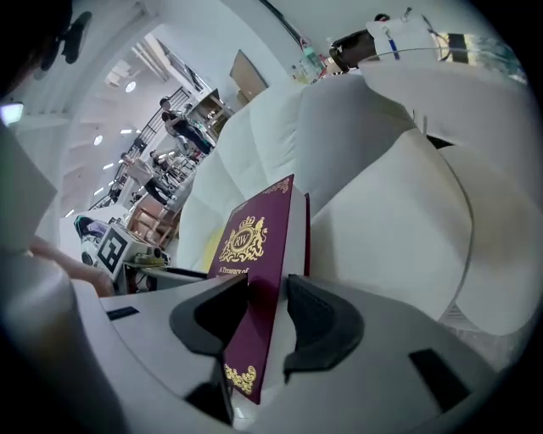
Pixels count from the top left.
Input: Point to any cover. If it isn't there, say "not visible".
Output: [247, 247]
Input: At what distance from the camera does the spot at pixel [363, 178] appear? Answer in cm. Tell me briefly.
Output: From the lens, the spot at pixel [363, 178] is about 13.2 centimetres away.
